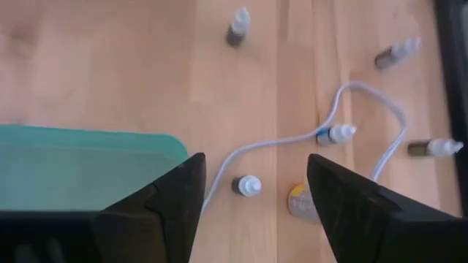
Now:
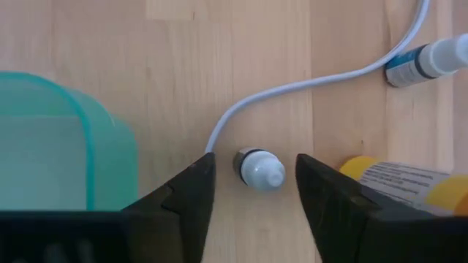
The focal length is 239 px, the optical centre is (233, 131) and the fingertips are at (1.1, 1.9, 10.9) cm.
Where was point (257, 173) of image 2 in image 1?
[247, 185]
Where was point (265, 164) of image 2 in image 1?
[252, 181]
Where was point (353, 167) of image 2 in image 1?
[296, 191]
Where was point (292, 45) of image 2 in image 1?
[267, 121]
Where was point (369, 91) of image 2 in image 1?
[308, 148]
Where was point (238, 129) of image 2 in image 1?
[235, 165]
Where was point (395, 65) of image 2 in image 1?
[320, 134]
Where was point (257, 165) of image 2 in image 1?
[247, 181]
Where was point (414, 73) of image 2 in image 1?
[328, 140]
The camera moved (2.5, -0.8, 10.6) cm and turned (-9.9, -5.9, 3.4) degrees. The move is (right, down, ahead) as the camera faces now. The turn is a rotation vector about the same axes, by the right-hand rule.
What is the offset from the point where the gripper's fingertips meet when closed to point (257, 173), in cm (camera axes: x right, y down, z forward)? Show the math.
Same point in image 1: (247, 185)
Lens distortion: small, but the point shifts too little to triangulate reliably
Estimated depth ≈ 9.8 cm
Right of the camera = (x - centre x) × depth / focal length = (257 - 233) × 9.8 / 239 = 1.0 cm
Down from the camera = (y - centre y) × depth / focal length = (173 - 131) × 9.8 / 239 = 1.7 cm
Offset = (right, down, depth) - fingertips = (1.0, 1.7, 9.8) - (1.1, 1.9, 10.9) = (-0.1, -0.2, -1.1) cm
Between the fingers? yes
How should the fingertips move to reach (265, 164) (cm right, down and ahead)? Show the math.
Same point in image 1: (252, 181)
Lens distortion: small
With the camera's turn undone = (252, 181) rotated by (9.9, 5.9, -3.4) degrees = (278, 137)
Parallax in y = 137 - 164 = -27 px
Pixels from centre = 137 - 131 = 6 px
Depth = (focal length × move down - pixels from centre × move ahead) / parallax = (239 × (-0.8) - 6 × 10.6) / (-27) = (-191.2 - 63.6) / (-27) = -254.8 / (-27) = 9.4 cm
Right of the camera = (x - centre x) × depth / focal length = (265 - 233) × 9.4 / 239 = 1.3 cm
Down from the camera = (y - centre y) × depth / focal length = (164 - 131) × 9.4 / 239 = 1.3 cm
Offset = (right, down, depth) - fingertips = (1.3, 1.3, 9.4) - (1.1, 1.9, 10.9) = (0.2, -0.6, -1.5) cm
Between the fingers? maybe
